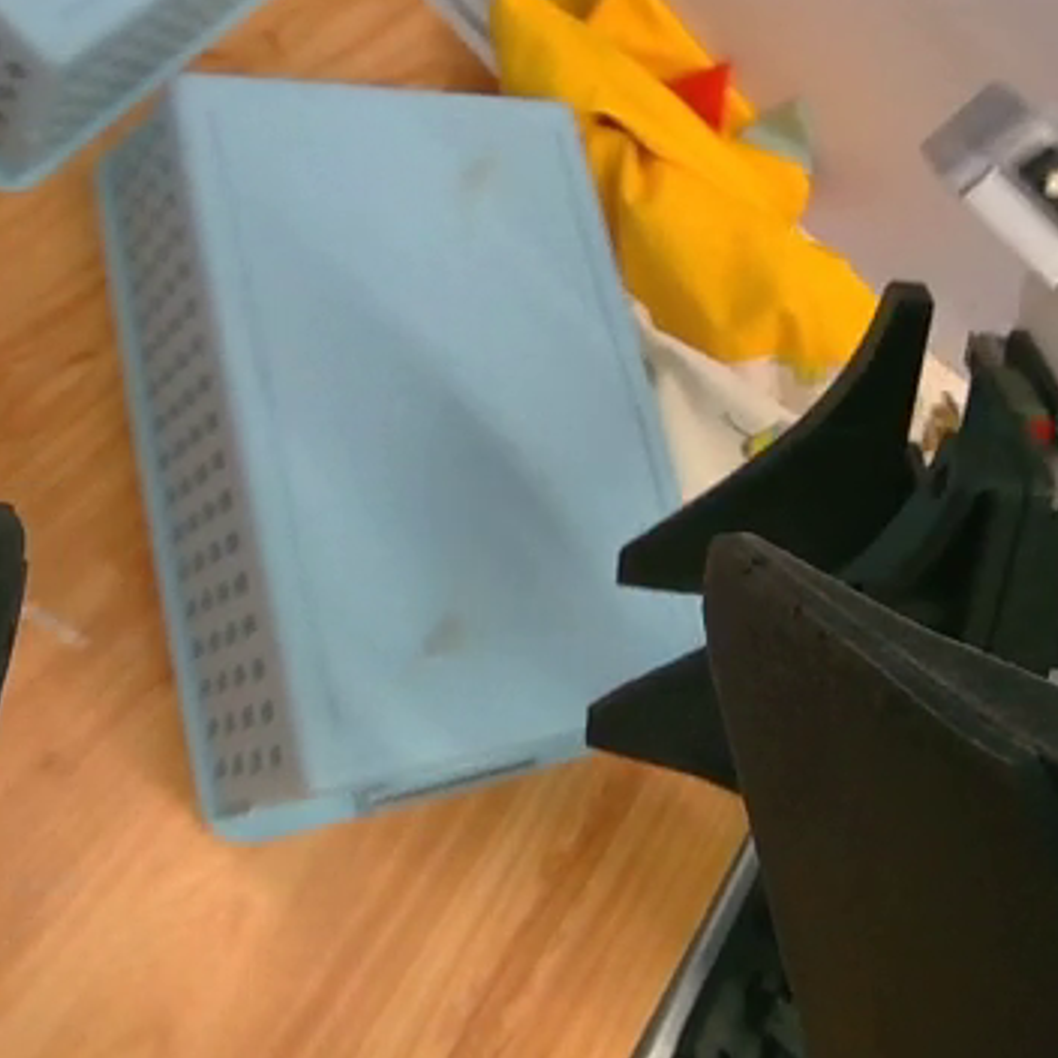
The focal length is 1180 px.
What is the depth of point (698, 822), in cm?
53.6
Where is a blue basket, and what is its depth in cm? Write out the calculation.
Position in the image: (395, 422)
Edge pixels: (340, 89), (461, 785)
Size in the image = √((461 - 340)² + (785 - 89)²) = 706 px
Physical size ≈ 27.2 cm
Depth = focal length × physical size / size in the image = 1180 × 27.2 / 706 = 45.5 cm
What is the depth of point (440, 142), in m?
0.491
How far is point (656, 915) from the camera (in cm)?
51.1
